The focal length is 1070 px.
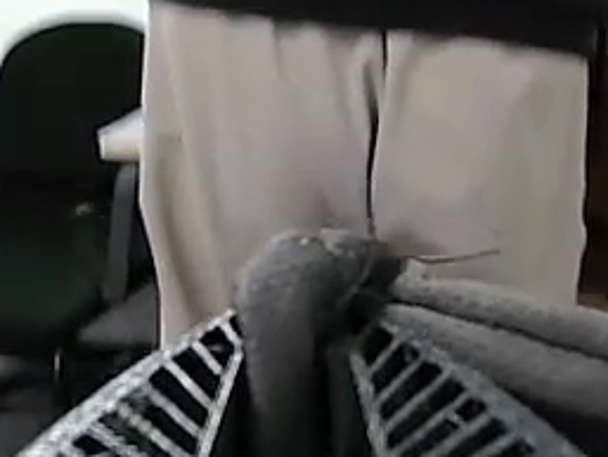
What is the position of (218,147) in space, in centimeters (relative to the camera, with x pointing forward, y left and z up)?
(63.4, 5.0, 4.8)

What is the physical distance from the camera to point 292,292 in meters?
0.13

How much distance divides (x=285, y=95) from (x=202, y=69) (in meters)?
0.06

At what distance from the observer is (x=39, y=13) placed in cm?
231.1

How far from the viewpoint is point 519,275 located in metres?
0.63

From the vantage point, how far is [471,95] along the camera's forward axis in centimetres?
58.8

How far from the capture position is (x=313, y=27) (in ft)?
1.93

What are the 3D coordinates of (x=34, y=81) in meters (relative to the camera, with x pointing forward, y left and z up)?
(2.203, 0.551, 0.301)

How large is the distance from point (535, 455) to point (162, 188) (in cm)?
59.4

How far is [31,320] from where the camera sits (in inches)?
71.09

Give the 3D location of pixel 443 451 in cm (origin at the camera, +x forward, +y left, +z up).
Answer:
(10.1, -1.3, -2.0)

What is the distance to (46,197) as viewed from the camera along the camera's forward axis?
225.4cm

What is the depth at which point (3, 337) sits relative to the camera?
5.958ft

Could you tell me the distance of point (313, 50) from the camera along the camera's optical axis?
23.31 inches
